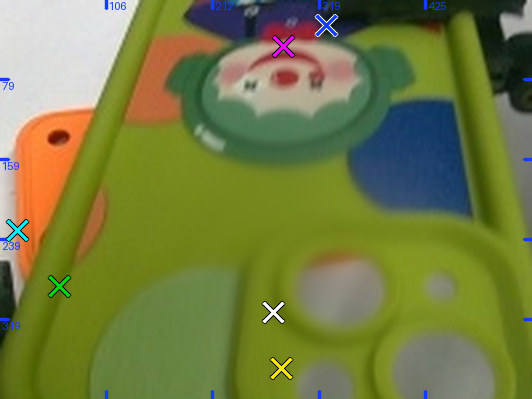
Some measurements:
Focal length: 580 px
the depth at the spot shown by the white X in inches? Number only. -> 3.4
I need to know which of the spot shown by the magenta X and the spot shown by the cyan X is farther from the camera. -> spot shown by the cyan X
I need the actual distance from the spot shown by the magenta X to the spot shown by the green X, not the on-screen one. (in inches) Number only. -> 2.8
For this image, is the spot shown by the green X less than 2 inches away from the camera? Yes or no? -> no
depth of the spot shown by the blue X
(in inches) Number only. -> 5.2
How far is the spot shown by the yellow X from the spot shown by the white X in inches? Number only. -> 0.4
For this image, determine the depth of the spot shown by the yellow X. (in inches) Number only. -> 3.2
